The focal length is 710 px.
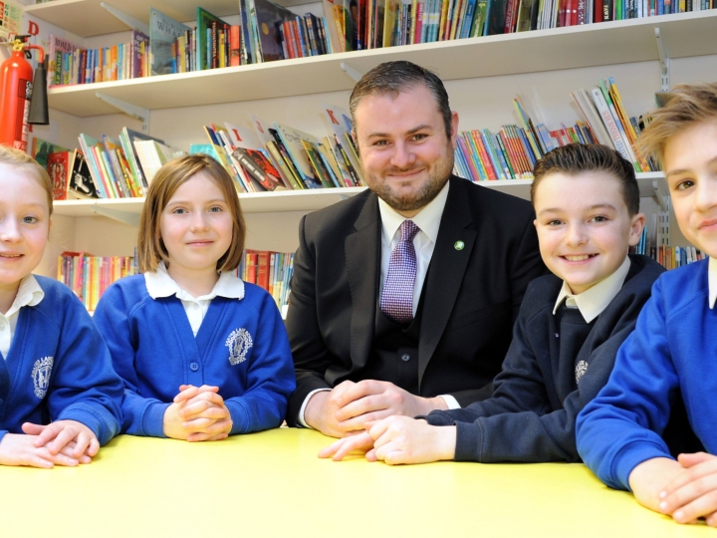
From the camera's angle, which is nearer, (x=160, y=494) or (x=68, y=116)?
(x=160, y=494)

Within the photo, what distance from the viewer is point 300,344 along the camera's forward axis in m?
1.86

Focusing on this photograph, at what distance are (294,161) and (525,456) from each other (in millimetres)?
1824

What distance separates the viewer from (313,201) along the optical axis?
288 centimetres

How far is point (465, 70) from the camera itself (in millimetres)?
2781

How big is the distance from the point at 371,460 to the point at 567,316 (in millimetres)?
492

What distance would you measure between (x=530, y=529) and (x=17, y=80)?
3033 millimetres

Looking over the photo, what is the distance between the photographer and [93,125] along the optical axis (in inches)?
141

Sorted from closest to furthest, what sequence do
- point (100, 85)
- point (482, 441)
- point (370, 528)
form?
point (370, 528) → point (482, 441) → point (100, 85)

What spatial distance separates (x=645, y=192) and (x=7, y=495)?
2.25 meters

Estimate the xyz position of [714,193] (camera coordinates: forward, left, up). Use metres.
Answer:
(1.01, -0.51, 0.11)

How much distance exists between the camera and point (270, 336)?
168 cm

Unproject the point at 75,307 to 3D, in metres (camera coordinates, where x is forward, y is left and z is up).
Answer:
(1.44, 0.57, -0.08)

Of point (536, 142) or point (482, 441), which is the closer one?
point (482, 441)

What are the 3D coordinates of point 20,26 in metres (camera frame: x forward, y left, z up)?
(3.32, 1.56, 1.12)

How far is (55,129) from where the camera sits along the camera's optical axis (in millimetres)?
3484

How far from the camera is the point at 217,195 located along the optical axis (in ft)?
5.66

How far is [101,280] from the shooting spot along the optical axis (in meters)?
3.23

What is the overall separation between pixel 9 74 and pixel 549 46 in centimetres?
225

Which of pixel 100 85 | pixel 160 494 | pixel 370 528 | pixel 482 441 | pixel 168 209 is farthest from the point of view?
pixel 100 85

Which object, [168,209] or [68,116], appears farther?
[68,116]

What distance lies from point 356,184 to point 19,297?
5.07 ft

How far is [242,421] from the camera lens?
4.70 feet
